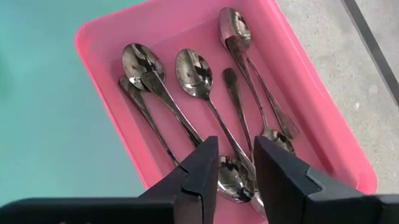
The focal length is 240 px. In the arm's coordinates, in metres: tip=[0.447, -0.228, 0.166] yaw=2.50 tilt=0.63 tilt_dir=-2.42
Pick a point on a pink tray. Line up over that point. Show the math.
Pink tray: pixel (102, 33)
Spot straight below the gripper: (209, 164)
Offset right in the picture ≈ -0.103 m
Offset up in the picture ≈ 0.109 m
Picture right, in the arm's axes = (cos(yaw), sin(yaw)) = (cos(2.50), sin(2.50)) = (-0.801, 0.598)
Picture up, in the arm's axes = (-sin(yaw), cos(yaw)) = (-0.598, -0.801)
Move = offset right · picture right + offset up · picture up = -0.103 · (-0.801, 0.598) + 0.109 · (-0.598, -0.801) = (0.017, -0.149) m
New position = tip + move = (0.447, -0.228) + (0.017, -0.149) = (0.464, -0.377) m
Length of the move = √(0.017² + (-0.149)²) = 0.150 m
Lined up before moving (within 0.02 m)? 0.150 ≥ 0.02, so no
